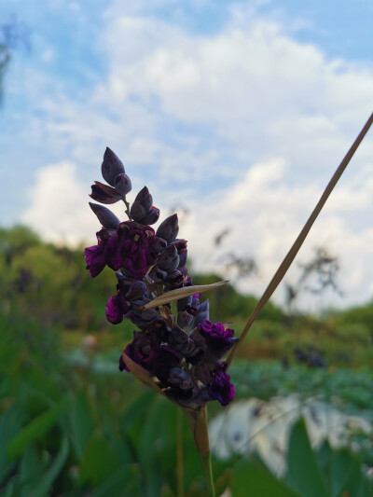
**How far is the purple blossom at (131,249) away from pixel (142,327)? Answer in a sentence.**
The direct distance between the purple blossom at (131,249) and pixel (142,327) works out to 2.5 cm.

**How far is the dark seed pod at (111,167) away from the flower cluster at (150,279)? Answer in a sentence.**
The direct distance between the dark seed pod at (111,167) and the flower cluster at (150,279) works out to 3.7 cm.

**How far is pixel (176,281) away from pixel (146,348)? Answer in a sentence.**
The direct distance between pixel (176,281) and pixel (146,348) works out to 2.3 cm.

**does the flower cluster sit further than 10 cm away from the lens
True or false?**
true

**How far away does pixel (176,281) sit from the point where this was shot? Answer in a sentence.**
The z-distance from the camera to pixel (176,281) is 23.1 cm.

**Is distance camera to the dark seed pod at (111,167) smaller than 60 cm? True or false?**
true

